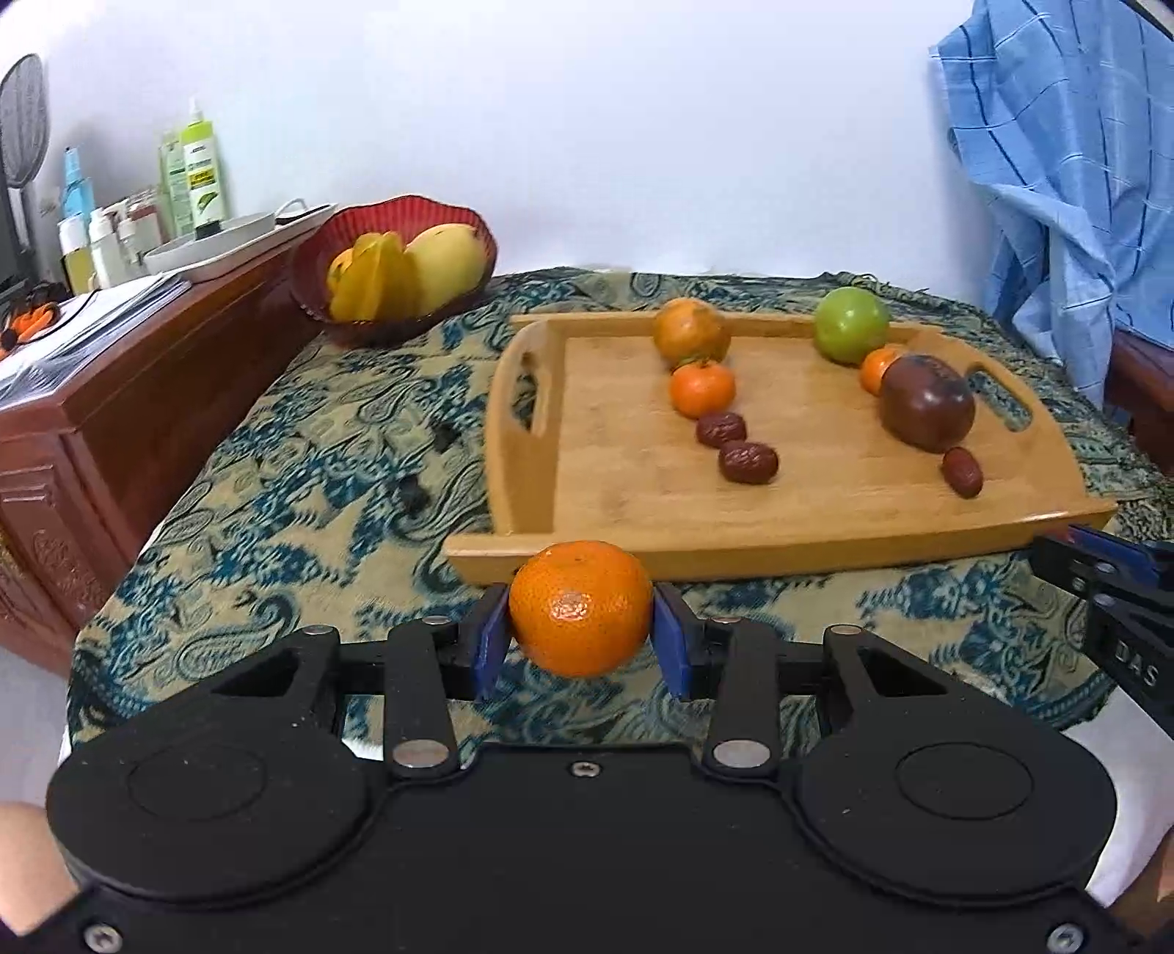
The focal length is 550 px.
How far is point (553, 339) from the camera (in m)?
0.399
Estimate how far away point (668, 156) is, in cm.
63.4
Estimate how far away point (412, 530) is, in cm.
26.9
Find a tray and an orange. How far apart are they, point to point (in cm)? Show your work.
Tray: at (609, 465), depth ≈ 29.0 cm
Orange: at (580, 601), depth ≈ 13.1 cm
Difference in the image plane ≈ 3.5 cm
Depth difference = 29.0 - 13.1 = 15.9 cm
Straight-line distance = sqrt(difference in the image plane^2 + depth difference^2) = sqrt(3.5^2 + 15.9^2) = 16.3 cm
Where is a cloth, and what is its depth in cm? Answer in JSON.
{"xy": [295, 528], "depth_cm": 27.3}
